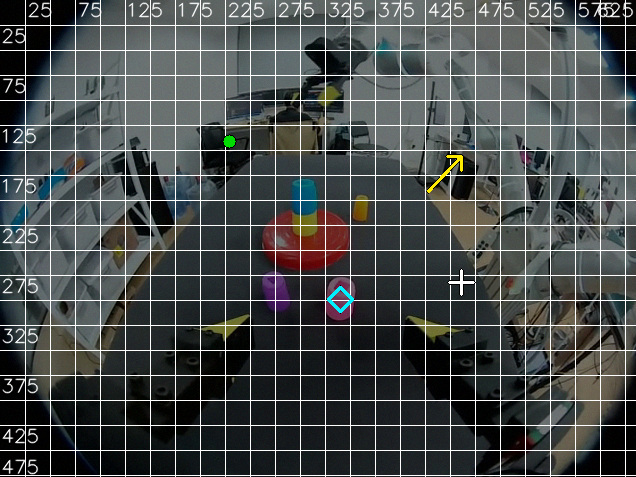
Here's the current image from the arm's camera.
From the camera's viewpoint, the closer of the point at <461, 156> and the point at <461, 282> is the point at <461, 282>.
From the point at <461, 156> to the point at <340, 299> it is 2.95 meters.
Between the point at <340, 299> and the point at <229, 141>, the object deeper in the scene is the point at <229, 141>.
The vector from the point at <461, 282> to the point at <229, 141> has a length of 2.87 meters.
